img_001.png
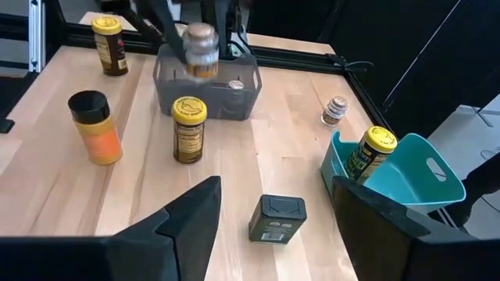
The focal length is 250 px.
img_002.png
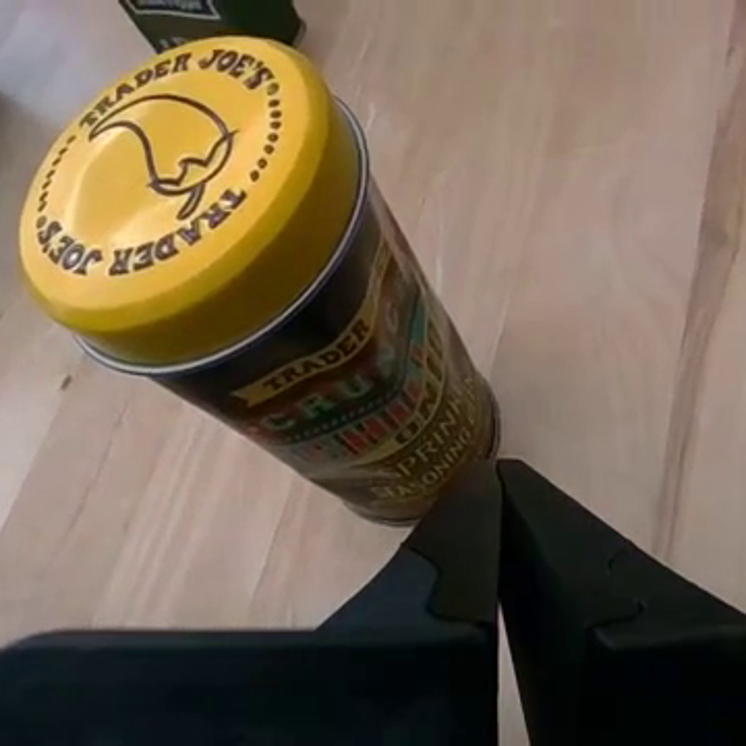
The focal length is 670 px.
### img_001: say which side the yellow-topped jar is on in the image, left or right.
right

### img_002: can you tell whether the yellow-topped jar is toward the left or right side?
left

